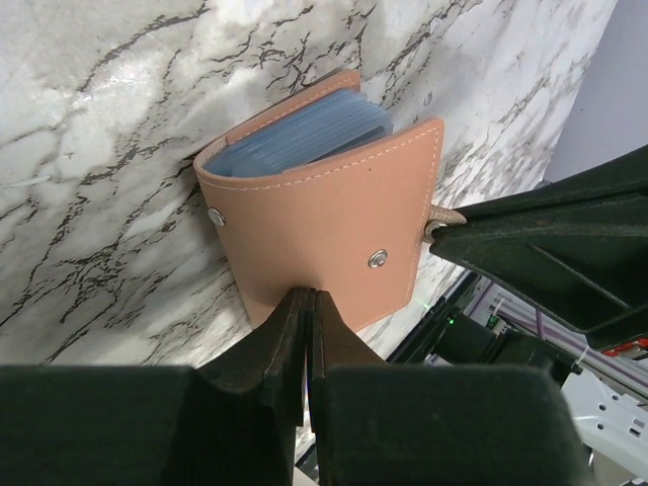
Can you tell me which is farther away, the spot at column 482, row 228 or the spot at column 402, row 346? The spot at column 402, row 346
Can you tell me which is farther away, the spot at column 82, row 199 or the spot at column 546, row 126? The spot at column 546, row 126
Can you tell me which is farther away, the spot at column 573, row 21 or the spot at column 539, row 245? The spot at column 573, row 21
